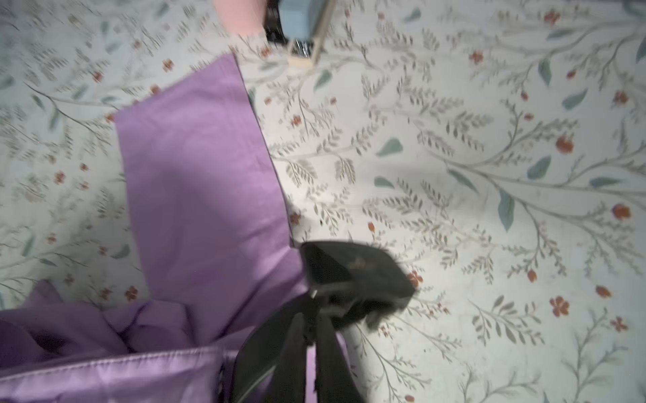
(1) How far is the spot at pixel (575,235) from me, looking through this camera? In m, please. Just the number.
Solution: 0.219
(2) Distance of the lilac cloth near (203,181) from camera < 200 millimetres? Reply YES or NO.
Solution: NO.
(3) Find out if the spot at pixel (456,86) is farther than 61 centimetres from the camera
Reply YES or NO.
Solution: NO.
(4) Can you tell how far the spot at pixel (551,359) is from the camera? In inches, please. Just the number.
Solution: 8.1
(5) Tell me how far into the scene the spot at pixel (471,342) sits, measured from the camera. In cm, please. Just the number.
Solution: 21.6
